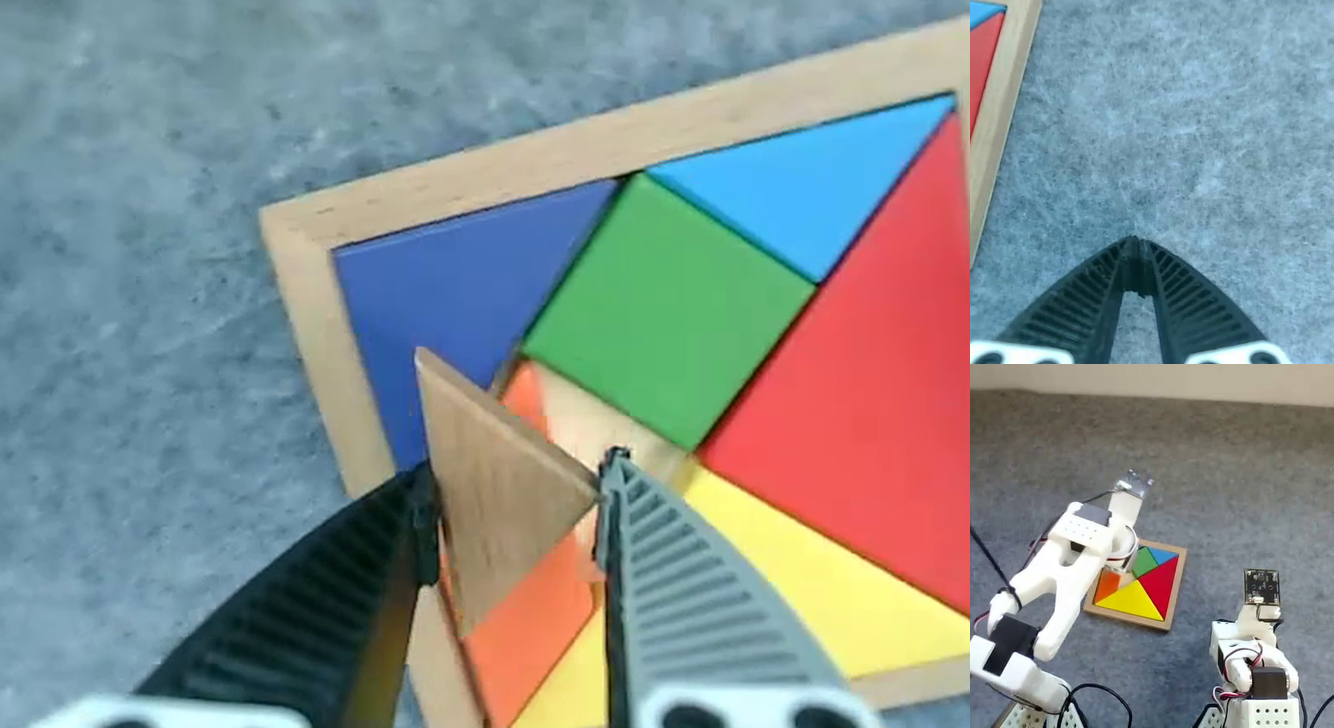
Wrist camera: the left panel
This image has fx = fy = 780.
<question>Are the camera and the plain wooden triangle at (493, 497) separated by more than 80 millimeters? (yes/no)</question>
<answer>Yes</answer>
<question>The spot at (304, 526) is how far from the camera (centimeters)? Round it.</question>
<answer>15 centimeters</answer>
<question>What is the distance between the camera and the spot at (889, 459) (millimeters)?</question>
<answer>134 millimeters</answer>
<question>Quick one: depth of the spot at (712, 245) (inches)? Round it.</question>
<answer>5 inches</answer>
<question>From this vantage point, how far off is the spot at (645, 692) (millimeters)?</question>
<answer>78 millimeters</answer>
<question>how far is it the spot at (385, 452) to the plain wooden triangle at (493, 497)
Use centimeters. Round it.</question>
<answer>3 centimeters</answer>
